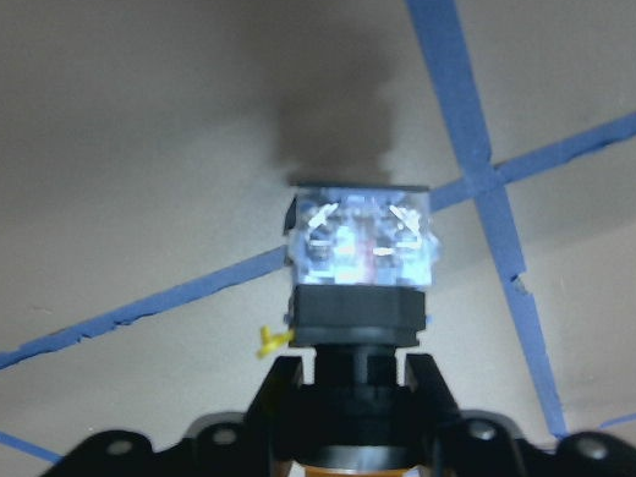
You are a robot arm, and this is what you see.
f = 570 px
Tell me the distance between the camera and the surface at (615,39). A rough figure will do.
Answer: Approximately 14 cm.
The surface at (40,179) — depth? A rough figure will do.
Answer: About 16 cm.
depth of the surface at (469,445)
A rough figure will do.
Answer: Around 11 cm.
